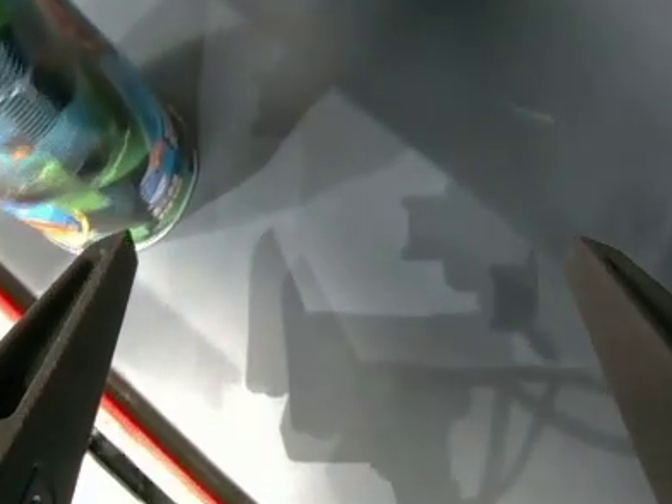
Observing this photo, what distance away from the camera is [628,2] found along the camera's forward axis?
259 mm

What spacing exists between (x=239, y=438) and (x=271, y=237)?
7.9 centimetres

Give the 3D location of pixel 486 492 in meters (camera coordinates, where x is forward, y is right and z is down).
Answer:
(0.210, 0.056, 0.091)

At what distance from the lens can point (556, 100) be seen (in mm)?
247

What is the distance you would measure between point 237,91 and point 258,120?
16 mm

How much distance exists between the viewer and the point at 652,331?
0.10 metres

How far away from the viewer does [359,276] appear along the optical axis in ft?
0.74

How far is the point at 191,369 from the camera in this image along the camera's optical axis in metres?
0.21

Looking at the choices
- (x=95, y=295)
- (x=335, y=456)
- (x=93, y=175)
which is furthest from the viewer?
(x=335, y=456)

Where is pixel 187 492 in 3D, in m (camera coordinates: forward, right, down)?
(0.206, -0.056, 0.091)

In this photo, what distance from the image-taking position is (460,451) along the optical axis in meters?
0.21

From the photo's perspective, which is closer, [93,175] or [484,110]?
[93,175]

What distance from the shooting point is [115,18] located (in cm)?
24.2

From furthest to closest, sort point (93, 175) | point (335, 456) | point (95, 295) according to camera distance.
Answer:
point (335, 456) → point (93, 175) → point (95, 295)

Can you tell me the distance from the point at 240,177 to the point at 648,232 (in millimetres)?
170

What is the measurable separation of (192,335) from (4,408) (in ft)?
0.45

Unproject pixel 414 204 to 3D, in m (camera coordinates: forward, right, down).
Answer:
(0.233, 0.031, -0.019)

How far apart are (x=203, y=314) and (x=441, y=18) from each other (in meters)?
0.17

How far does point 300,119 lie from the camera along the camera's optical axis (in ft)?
0.78

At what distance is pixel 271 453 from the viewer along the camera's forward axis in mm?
208

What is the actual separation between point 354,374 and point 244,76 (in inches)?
5.26

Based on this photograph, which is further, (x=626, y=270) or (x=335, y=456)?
(x=335, y=456)

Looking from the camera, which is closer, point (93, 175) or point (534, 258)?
point (93, 175)
